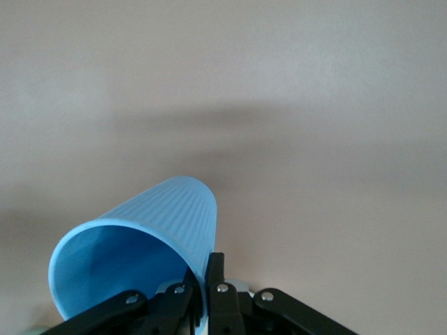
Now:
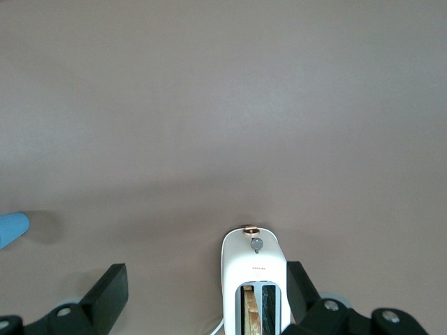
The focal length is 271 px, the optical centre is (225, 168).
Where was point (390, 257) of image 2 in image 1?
out of view
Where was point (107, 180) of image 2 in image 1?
[52, 205]
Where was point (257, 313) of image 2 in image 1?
out of view
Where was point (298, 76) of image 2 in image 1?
[322, 85]
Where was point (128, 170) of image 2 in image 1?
[76, 197]
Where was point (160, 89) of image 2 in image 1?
[114, 92]
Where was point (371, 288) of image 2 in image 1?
out of view
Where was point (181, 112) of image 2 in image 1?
[143, 128]
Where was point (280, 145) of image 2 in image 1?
[282, 187]
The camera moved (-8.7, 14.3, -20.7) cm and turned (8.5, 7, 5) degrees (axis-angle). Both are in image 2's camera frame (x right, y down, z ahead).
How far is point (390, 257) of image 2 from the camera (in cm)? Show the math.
Same point in image 1: out of view, so can't triangulate
Estimated depth ≈ 67.2 cm
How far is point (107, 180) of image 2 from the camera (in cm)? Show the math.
Same point in image 1: (52, 205)
Lens distortion: small
Without the rotation = (52, 205) rotated by (-8.5, -7, -5) degrees = (-1, 272)
Parallax in x = -1 - 107 = -108 px
Pixels from centre = -1 - 225 = -226 px
Depth = (focal length · move right - pixels from centre · move ahead) / parallax = (271 · (-8.7) - (-226) · (-20.7)) / (-108) = (-2357.7 - 4678.2) / (-108) = -7035.9 / (-108) = 65.1 cm
